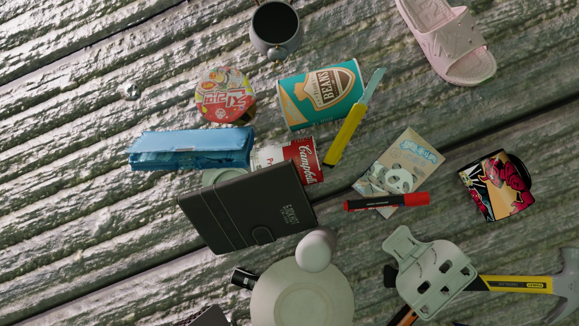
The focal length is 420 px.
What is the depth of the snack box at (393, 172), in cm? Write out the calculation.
Edges: (435, 149), (376, 210)
Physical span parallel to the image plane ≈ 15.4 cm
Span in pixels = √((435 - 376)² + (210 - 149)²) = 85 px
Distance from the camera = focal length × physical span / span in pixels = 420 × 15.4 / 85 = 76.1 cm
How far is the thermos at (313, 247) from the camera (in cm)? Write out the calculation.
Edges: (317, 227), (317, 272)
Physical span parallel to the image plane ≈ 7.3 cm
Span in pixels = 272 - 227 = 45 px
Distance from the camera = focal length × physical span / span in pixels = 420 × 7.3 / 45 = 68.1 cm
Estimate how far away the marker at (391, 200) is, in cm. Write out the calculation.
Edges: (343, 206), (429, 198)
Physical span parallel to the image plane ≈ 15.0 cm
Span in pixels = √((429 - 343)² + (206 - 198)²) = 86 px
Distance from the camera = focal length × physical span / span in pixels = 420 × 15.0 / 86 = 73.3 cm
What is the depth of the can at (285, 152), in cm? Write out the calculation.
Edges: (250, 163), (321, 163)
Physical span parallel to the image plane ≈ 12.9 cm
Span in pixels = 321 - 250 = 71 px
Distance from the camera = focal length × physical span / span in pixels = 420 × 12.9 / 71 = 76.3 cm
